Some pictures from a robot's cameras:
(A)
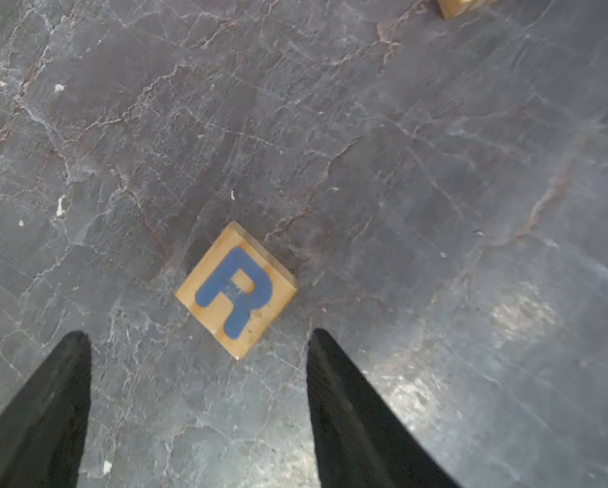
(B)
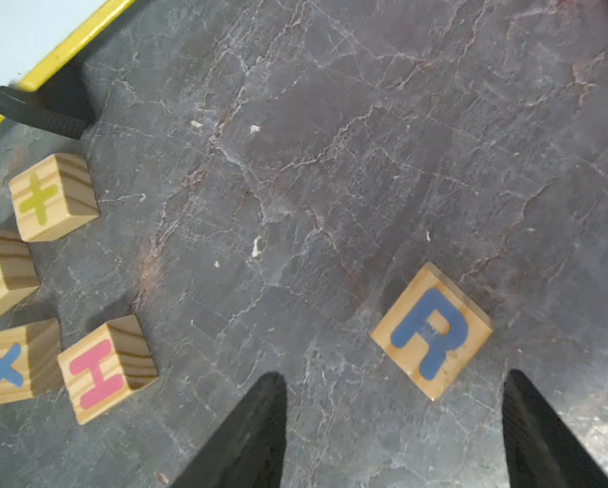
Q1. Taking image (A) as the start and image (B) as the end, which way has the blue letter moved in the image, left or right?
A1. right

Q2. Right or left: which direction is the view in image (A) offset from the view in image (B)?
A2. right

